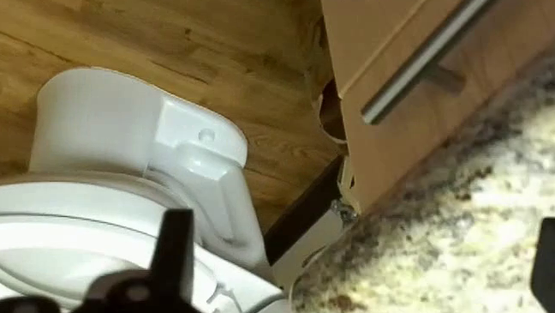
<question>Find the depth of the point at (67, 303). I need it in cm. A rough figure will do. Leave out the unit.</question>
<answer>113</answer>
<question>How far does the point at (57, 105) lie from the point of view of this shot (cm)? A rough figure will do. Leave out the unit.</question>
<answer>123</answer>
<question>What depth does the camera see the point at (277, 253) at (cm)? A rough figure will do. Leave out the unit.</question>
<answer>157</answer>
